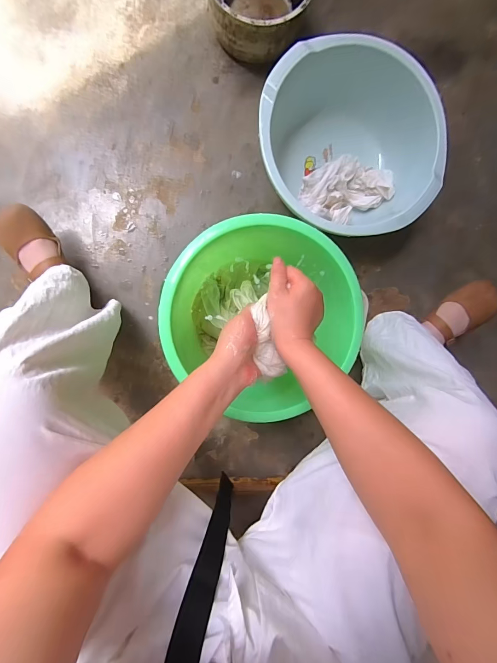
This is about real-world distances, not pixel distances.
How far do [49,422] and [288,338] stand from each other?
0.849 ft

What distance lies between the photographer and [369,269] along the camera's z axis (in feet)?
2.57

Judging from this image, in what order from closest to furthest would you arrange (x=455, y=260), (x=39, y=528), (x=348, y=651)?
1. (x=39, y=528)
2. (x=348, y=651)
3. (x=455, y=260)

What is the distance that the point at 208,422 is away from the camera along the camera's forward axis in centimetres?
35.9

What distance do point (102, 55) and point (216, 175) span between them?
335 mm

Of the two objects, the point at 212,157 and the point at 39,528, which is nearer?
the point at 39,528

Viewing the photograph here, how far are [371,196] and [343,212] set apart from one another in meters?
0.08

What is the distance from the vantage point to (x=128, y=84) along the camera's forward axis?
70.7 centimetres

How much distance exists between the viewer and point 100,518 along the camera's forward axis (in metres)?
0.28

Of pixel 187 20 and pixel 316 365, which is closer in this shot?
pixel 316 365

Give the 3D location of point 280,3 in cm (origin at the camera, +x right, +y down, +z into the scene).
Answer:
(6.9, -70.7, 71.0)

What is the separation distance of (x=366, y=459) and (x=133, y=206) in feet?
2.23

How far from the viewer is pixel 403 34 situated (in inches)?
30.11

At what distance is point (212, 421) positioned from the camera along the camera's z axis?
14.34 inches

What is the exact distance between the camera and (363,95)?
2.172ft

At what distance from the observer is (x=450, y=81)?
2.459ft

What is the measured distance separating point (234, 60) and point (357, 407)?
0.78 metres

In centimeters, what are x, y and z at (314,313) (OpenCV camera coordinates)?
(8.3, -2.3, 41.4)

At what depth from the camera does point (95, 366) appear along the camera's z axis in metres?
0.50

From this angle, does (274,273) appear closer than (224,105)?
Yes

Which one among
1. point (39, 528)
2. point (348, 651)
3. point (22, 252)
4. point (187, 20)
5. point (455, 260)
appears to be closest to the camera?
point (39, 528)

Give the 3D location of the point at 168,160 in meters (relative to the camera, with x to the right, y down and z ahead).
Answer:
(-0.177, -0.378, 0.728)

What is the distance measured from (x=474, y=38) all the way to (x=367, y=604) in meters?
1.10
